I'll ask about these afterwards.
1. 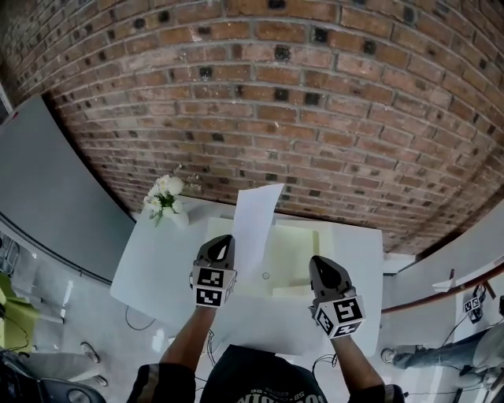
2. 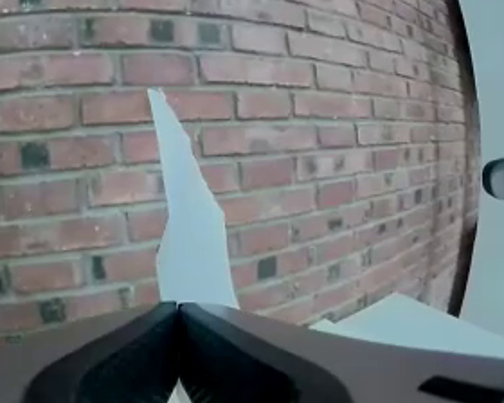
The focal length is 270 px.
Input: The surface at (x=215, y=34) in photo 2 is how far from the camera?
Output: Approximately 0.393 metres.
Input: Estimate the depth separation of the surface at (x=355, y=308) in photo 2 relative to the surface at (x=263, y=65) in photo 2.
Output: Approximately 0.237 metres.
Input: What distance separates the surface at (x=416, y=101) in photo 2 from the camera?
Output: Approximately 0.734 metres.
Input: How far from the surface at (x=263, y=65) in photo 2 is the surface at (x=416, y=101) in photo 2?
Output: Approximately 0.533 metres.
